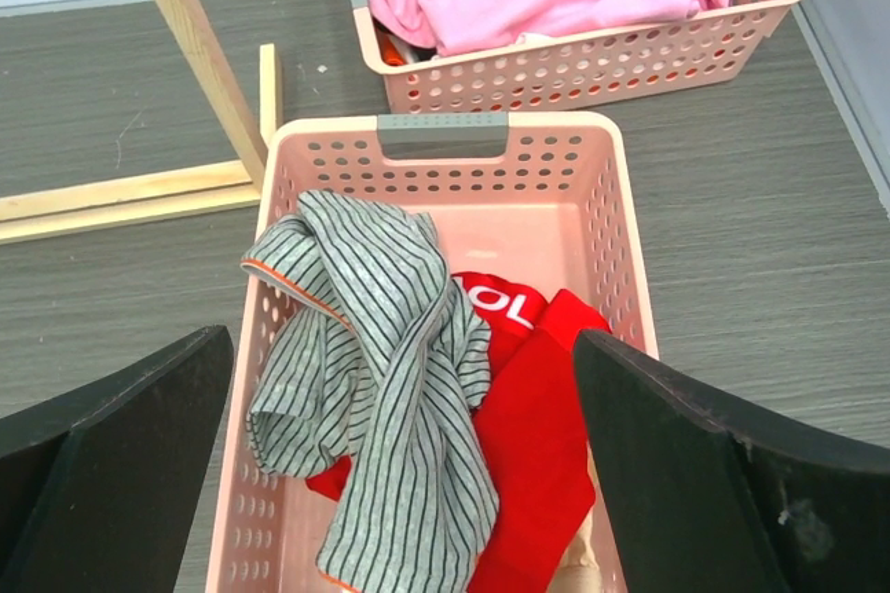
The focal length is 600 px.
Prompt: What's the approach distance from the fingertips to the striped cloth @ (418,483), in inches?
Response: Looks like 0.5 inches.

